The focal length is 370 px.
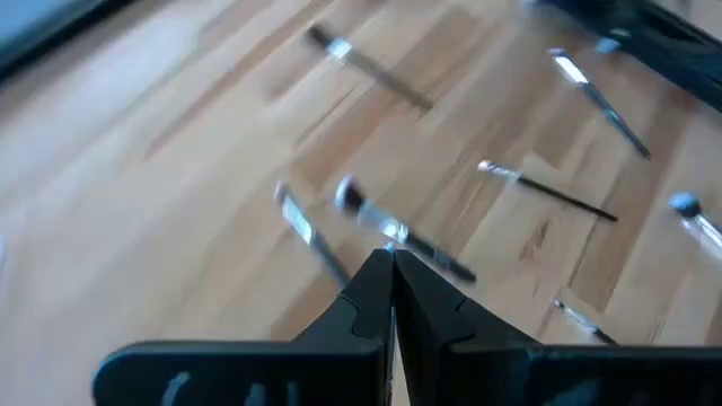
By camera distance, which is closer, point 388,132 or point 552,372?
point 552,372

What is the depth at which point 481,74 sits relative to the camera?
392 millimetres

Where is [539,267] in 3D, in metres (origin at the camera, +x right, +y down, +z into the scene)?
(0.156, 0.054, 0.323)

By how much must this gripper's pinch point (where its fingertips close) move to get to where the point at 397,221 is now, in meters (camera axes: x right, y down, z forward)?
(0.020, -0.006, 0.213)

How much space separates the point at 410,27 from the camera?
1.322ft

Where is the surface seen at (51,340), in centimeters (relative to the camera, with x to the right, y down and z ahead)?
(-22.6, 9.6, 26.2)

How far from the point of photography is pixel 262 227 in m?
0.307

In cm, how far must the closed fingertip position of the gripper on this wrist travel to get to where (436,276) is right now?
2.5

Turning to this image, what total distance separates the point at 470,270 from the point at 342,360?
29.9cm

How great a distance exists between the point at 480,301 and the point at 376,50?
0.272 meters

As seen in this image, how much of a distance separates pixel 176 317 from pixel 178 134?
159mm

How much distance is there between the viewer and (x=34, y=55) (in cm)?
32.8

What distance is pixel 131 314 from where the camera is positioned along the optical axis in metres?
0.273

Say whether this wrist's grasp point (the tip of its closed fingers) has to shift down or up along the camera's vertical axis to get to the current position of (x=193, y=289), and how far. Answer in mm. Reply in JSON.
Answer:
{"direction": "down", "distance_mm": 45}

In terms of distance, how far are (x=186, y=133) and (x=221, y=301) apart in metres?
0.155

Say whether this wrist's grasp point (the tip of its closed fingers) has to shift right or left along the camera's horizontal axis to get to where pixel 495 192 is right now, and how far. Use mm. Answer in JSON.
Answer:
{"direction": "right", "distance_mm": 114}

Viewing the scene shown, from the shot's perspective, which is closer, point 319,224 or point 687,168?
point 319,224

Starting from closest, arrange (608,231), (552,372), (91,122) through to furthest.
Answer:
(552,372), (91,122), (608,231)

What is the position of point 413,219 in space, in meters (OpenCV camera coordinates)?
(0.044, 0.011, 0.325)

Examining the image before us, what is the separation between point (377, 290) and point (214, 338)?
243mm

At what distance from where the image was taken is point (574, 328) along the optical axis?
1.011 feet

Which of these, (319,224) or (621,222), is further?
(621,222)

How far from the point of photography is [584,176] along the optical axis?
1.190ft

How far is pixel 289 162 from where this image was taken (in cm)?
32.9

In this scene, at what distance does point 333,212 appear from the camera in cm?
31.8

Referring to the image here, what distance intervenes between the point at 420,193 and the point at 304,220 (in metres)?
0.107

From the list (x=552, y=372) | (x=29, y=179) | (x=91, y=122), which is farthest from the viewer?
(x=91, y=122)
